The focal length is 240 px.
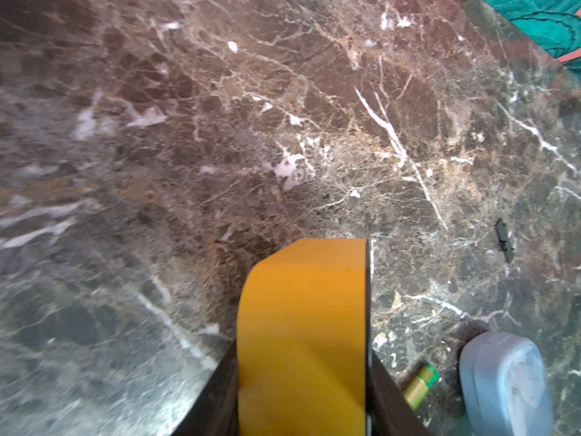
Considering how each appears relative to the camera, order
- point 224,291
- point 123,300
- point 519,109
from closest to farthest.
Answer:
point 123,300, point 224,291, point 519,109

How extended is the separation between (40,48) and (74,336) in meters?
0.14

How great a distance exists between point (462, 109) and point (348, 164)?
18.5 centimetres

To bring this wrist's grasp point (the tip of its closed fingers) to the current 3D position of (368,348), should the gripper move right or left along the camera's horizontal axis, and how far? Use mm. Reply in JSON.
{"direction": "right", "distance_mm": 19}

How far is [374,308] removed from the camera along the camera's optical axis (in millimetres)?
213

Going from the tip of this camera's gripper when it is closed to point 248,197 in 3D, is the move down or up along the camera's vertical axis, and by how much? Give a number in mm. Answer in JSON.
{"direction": "up", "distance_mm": 61}

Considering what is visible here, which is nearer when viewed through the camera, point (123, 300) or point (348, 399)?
point (348, 399)

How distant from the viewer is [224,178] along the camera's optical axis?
0.16 m

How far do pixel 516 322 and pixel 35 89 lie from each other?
503 millimetres

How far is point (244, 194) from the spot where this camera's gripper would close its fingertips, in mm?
100

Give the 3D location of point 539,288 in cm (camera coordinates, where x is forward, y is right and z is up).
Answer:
(34.5, 36.4, -9.6)

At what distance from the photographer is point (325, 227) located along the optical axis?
0.19m

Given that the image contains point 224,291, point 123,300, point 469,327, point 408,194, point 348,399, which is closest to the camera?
point 348,399

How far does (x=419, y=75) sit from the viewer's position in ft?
0.80

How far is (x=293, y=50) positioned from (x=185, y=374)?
219mm

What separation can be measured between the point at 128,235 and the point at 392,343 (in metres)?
0.22

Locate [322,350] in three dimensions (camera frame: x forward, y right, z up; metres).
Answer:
(0.071, 0.009, -0.036)

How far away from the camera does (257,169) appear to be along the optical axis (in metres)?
0.17

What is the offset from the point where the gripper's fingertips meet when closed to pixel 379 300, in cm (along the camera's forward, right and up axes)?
(11.8, 7.5, -2.0)

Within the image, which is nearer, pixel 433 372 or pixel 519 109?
pixel 433 372

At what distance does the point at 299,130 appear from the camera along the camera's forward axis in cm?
18.5

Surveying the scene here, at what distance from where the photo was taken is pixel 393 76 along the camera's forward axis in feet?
0.74

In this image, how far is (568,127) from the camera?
15.90 inches

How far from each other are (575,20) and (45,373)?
0.72 metres

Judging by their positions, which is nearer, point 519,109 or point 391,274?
point 391,274

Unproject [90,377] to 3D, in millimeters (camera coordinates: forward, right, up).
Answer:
(132, -103, -77)

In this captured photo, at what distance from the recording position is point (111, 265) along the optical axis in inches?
5.36
